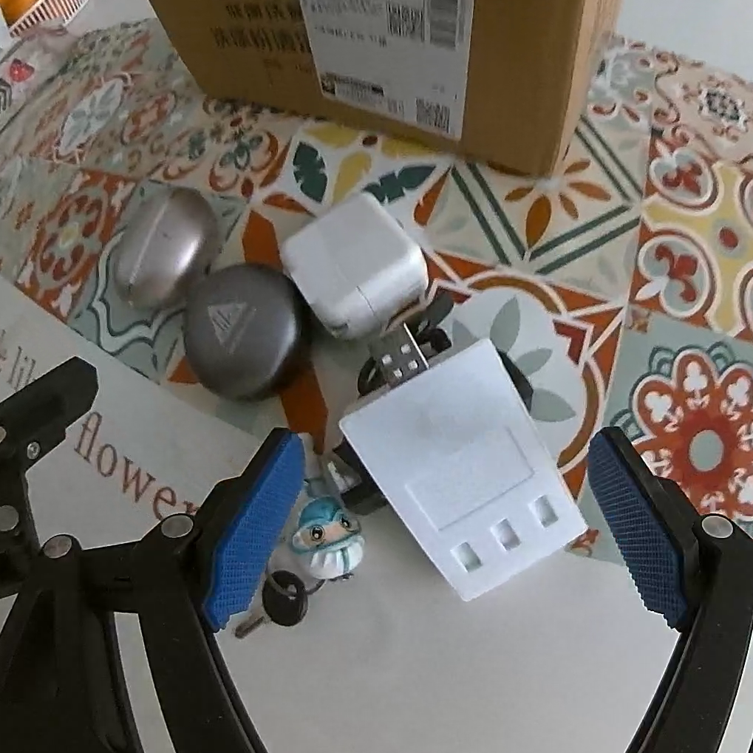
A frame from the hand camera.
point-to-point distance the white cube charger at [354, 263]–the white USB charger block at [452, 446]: 7.5 centimeters
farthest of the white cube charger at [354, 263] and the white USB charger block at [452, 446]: The white cube charger
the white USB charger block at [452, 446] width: 4.8 centimeters
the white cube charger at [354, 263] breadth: 4.4 centimeters
